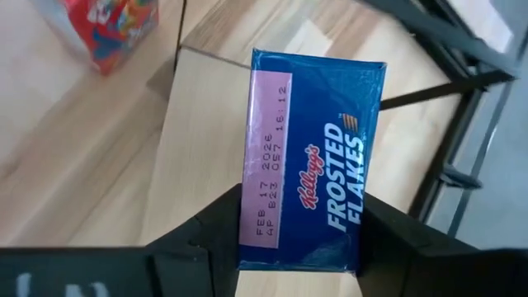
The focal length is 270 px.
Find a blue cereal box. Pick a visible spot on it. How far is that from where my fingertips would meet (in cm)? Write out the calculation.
Where the fingertips would meet: at (291, 195), depth ≈ 10.9 cm
Blue cereal box: at (316, 94), depth ≈ 8.0 cm
Forward = object depth - fingertip depth = 8.0 - 10.9 = -2.9 cm
Right of the fingertips ≈ 0.5 cm
Down from the fingertips ≈ -3.5 cm
Distance = √(forward² + right² + down²) = √((-2.9)² + 0.5² + (-3.5)²) = 4.6 cm
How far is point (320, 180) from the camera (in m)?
0.080
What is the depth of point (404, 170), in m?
0.368
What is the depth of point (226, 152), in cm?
23.6
